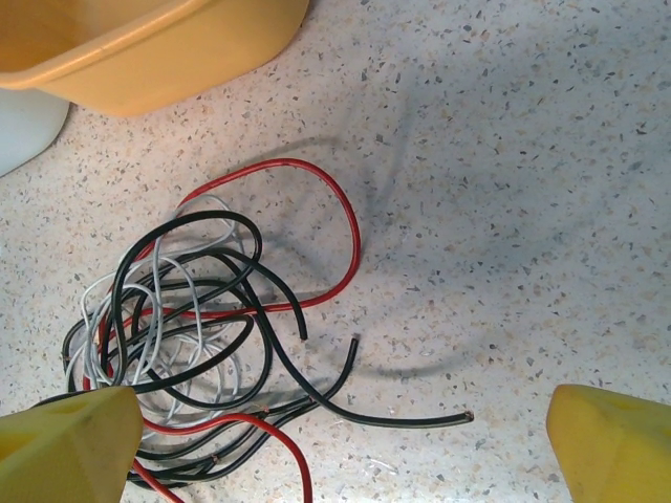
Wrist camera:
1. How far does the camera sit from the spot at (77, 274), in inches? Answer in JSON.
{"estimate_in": 9.3}
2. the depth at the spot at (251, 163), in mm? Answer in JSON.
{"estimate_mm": 204}
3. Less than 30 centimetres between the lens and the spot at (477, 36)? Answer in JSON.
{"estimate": true}
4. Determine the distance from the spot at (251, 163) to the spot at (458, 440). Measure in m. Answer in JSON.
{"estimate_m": 0.155}
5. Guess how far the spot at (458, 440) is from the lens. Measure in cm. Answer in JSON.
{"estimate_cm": 16.2}
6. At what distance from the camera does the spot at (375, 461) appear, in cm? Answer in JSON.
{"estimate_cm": 17.2}
